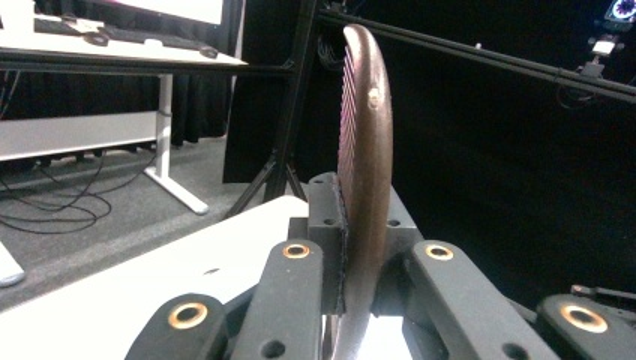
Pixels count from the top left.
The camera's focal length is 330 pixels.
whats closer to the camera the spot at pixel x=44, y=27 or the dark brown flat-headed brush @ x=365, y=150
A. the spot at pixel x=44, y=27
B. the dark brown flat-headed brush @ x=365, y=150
B. the dark brown flat-headed brush @ x=365, y=150
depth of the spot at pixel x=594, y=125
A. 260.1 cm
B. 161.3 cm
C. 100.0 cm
C. 100.0 cm
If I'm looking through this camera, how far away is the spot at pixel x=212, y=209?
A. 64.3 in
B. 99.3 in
A. 64.3 in
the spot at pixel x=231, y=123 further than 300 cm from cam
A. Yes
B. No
B. No
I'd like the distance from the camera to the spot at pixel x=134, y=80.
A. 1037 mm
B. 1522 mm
B. 1522 mm
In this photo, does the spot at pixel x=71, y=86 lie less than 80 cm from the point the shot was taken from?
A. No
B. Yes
A. No
